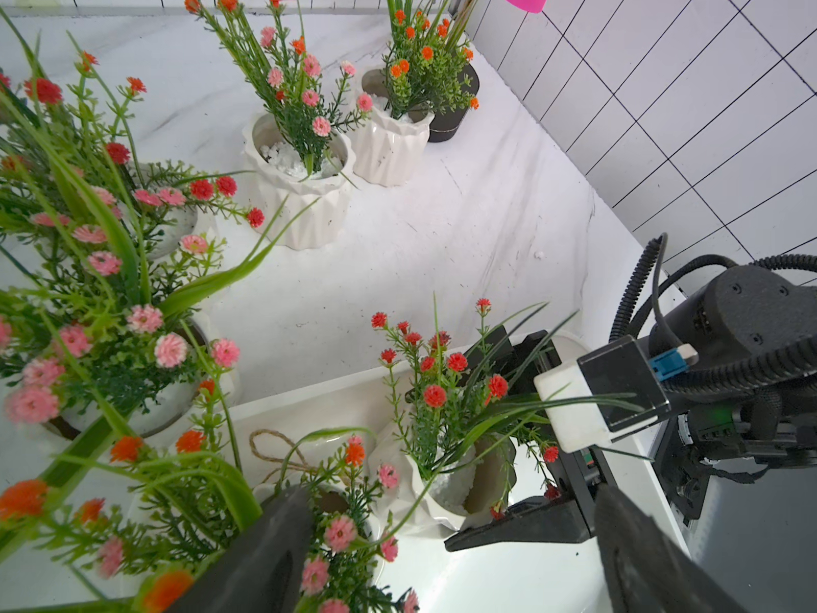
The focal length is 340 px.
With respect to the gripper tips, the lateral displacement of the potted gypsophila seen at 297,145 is 11 cm left.
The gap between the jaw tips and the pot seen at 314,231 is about 27 cm.
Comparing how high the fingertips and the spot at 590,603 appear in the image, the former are higher.
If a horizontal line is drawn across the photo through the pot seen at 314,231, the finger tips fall below it.
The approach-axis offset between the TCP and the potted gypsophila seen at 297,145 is 23 cm.
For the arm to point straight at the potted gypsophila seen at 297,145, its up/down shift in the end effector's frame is 7 cm up.
